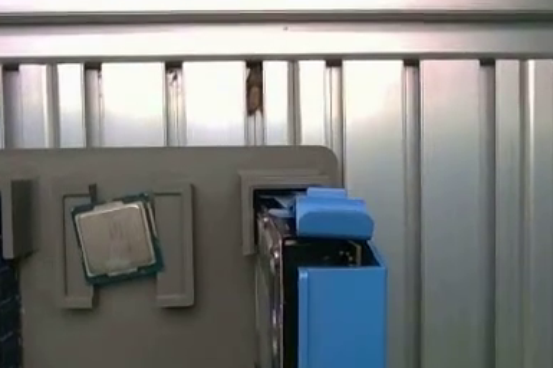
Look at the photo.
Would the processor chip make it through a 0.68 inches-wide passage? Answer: no
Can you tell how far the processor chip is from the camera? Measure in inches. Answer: 10 inches.
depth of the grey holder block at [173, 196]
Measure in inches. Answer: Close to 11 inches.
